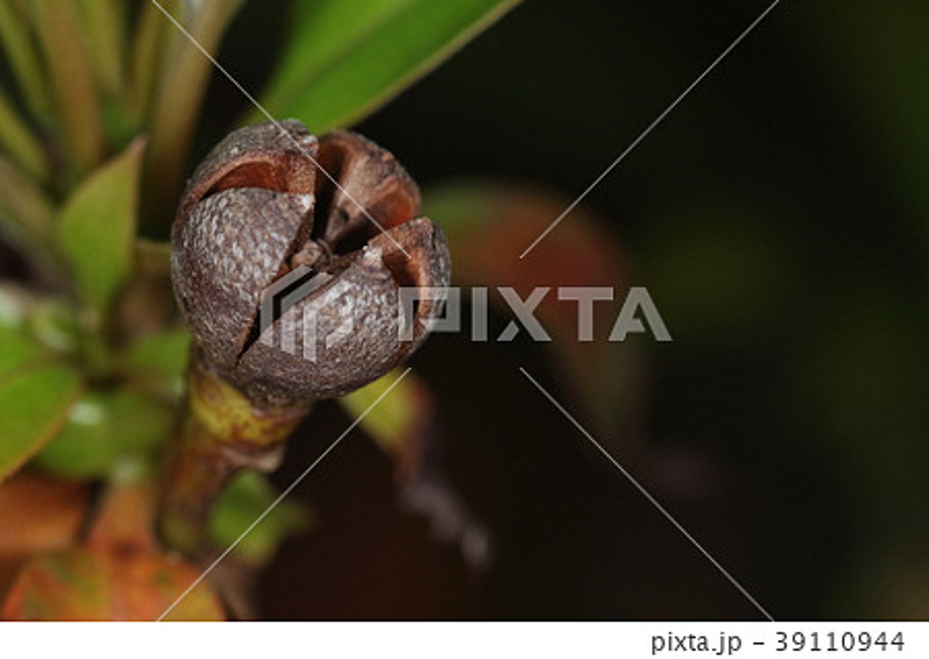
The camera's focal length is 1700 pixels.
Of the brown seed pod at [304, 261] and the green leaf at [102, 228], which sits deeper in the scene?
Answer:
the green leaf
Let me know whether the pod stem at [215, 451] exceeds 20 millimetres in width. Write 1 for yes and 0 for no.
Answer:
0
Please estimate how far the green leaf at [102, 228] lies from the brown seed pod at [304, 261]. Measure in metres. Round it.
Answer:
0.03 metres
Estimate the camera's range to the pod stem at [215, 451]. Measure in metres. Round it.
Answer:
0.13 metres
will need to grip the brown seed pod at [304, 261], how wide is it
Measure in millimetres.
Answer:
18 millimetres
